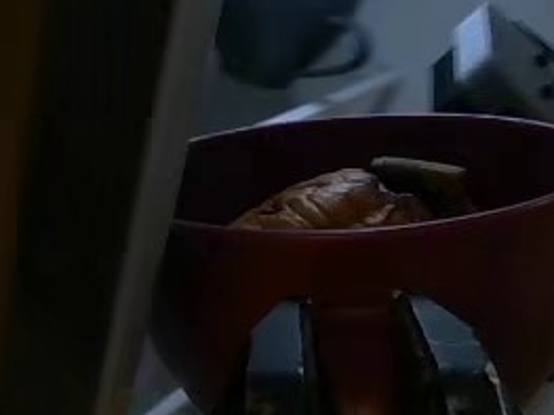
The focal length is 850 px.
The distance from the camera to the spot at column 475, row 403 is 3 inches.
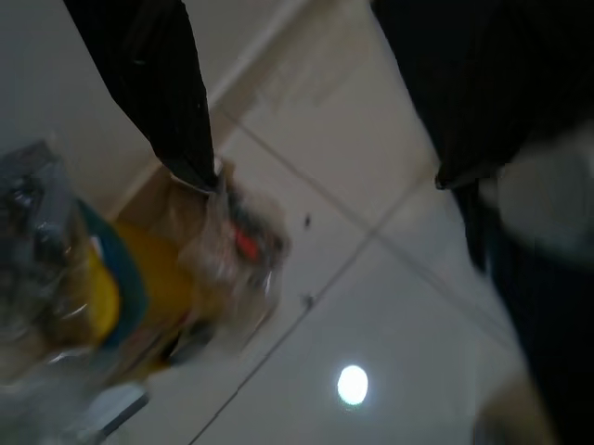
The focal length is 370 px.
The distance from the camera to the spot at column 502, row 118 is 3 inches.
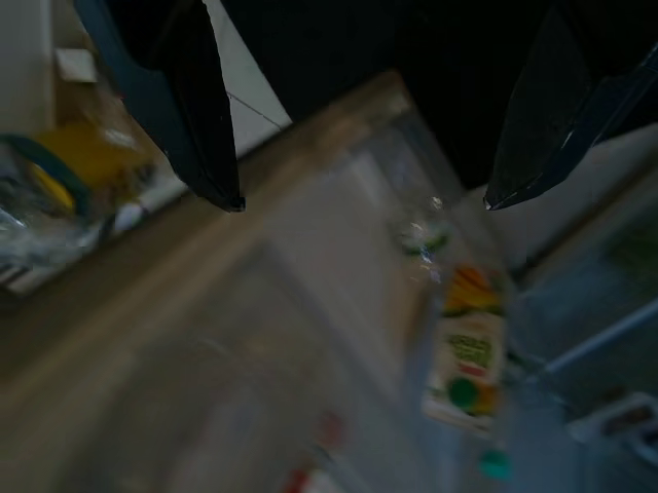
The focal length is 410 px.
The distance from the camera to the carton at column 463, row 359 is 15 inches.
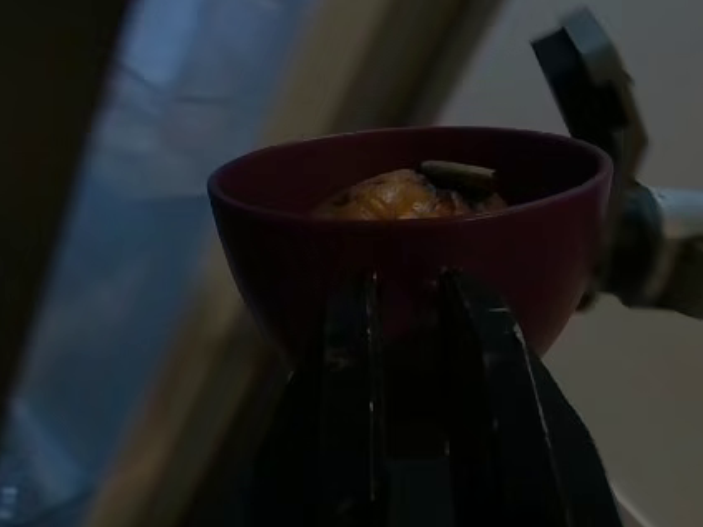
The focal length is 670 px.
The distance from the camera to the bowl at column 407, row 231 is 4 inches.
